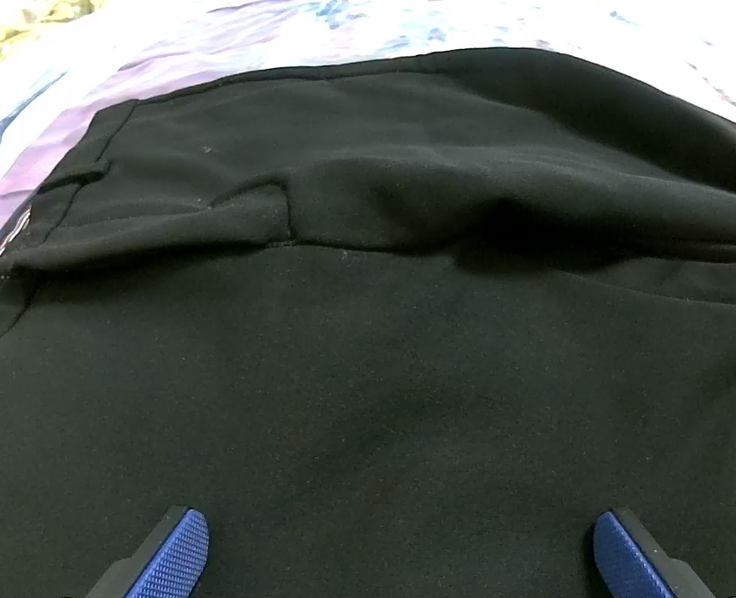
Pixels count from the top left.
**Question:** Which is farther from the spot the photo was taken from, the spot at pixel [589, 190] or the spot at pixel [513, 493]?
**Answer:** The spot at pixel [589, 190], it's more distant.

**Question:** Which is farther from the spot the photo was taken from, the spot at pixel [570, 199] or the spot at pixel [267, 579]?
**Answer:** The spot at pixel [570, 199], it's more distant.

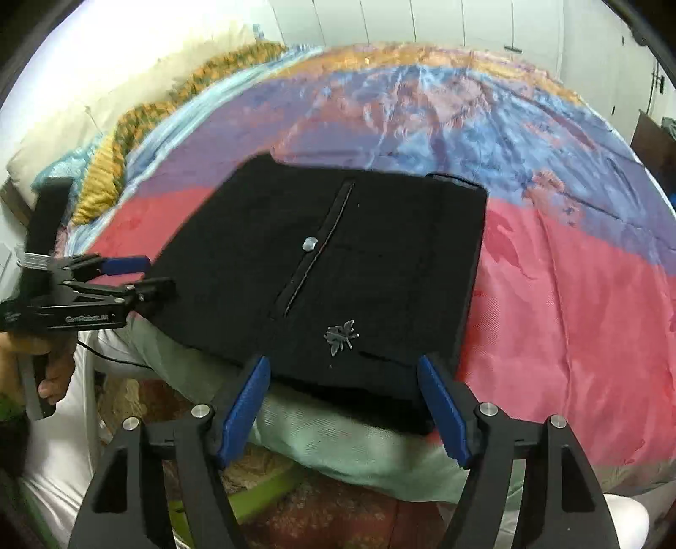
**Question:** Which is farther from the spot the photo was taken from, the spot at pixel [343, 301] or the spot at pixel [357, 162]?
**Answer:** The spot at pixel [357, 162], it's more distant.

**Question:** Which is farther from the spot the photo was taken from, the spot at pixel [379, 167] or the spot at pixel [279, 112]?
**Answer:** The spot at pixel [279, 112], it's more distant.

